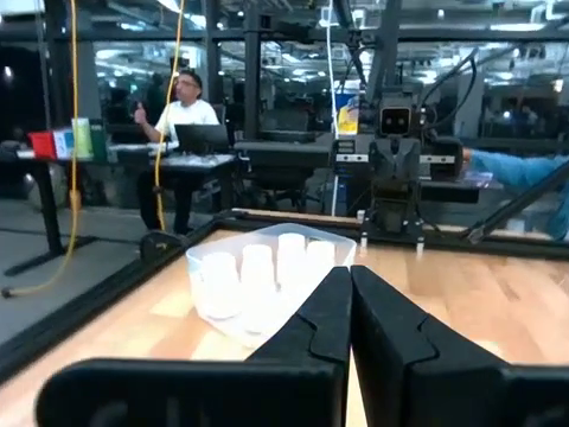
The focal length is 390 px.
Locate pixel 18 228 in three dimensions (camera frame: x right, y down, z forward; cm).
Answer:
(-241.6, 13.6, 356.7)

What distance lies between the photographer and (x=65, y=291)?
2.413 m

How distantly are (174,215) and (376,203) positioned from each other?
2.030m

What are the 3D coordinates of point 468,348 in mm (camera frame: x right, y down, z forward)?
(30, 22, 60)

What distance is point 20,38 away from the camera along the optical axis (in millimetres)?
3837

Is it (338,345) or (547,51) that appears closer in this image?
(338,345)

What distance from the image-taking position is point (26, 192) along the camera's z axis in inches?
167.55

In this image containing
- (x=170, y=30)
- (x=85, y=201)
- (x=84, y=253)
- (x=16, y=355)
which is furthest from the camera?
(x=85, y=201)

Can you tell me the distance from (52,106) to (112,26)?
3.267 feet

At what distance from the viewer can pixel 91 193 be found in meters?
4.011

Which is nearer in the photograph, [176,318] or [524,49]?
[176,318]

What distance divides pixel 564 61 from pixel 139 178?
11.306 feet

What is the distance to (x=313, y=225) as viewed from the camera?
0.834 meters

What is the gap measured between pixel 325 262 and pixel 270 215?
0.380 meters

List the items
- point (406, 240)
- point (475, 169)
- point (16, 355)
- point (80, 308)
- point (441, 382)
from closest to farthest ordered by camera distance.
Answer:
1. point (441, 382)
2. point (16, 355)
3. point (80, 308)
4. point (406, 240)
5. point (475, 169)

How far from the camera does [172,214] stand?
2.599 meters

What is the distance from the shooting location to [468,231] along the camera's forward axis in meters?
0.728

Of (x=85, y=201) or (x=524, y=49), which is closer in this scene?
(x=524, y=49)

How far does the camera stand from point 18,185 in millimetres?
4287

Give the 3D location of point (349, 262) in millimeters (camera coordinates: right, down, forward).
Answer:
(85, 65, 502)

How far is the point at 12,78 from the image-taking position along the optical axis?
3.924 m

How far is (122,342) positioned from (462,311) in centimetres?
42.6

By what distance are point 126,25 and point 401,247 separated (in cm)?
391.4
